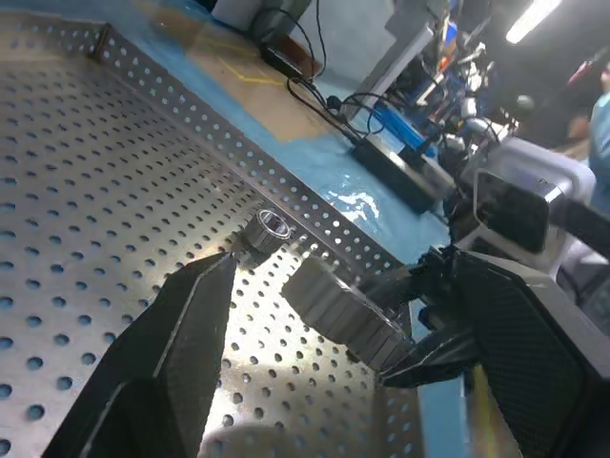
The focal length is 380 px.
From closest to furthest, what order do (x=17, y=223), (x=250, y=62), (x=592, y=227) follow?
(x=592, y=227), (x=17, y=223), (x=250, y=62)

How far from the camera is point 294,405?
0.725 feet

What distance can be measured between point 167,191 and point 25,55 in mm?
164

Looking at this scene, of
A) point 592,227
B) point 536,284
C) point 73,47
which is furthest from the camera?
point 73,47

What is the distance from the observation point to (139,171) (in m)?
0.289

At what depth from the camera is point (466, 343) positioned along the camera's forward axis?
0.164 metres

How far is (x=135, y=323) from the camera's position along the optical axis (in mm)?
69

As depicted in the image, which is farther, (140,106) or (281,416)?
(140,106)

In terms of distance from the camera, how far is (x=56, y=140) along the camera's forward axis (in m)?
0.255

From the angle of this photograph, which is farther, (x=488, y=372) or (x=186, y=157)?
(x=186, y=157)

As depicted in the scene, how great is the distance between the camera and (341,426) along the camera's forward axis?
9.08 inches

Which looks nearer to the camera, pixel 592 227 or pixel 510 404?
pixel 510 404

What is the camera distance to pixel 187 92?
14.53 inches

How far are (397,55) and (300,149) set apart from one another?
15.83 inches

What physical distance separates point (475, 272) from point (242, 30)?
3.247 feet

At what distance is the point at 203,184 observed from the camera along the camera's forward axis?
0.332 m

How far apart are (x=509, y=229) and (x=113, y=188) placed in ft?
0.808

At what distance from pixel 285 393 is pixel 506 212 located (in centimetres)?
15.9

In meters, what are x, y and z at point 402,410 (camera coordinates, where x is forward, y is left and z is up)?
(0.248, -0.066, -0.120)

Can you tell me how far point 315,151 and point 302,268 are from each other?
0.462 meters

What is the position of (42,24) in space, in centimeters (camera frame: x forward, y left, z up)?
(29.6, 21.1, 16.8)

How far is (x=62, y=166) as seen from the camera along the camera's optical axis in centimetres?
24.1

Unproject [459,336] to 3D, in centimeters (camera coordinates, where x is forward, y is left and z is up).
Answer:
(16.7, -7.0, -4.7)
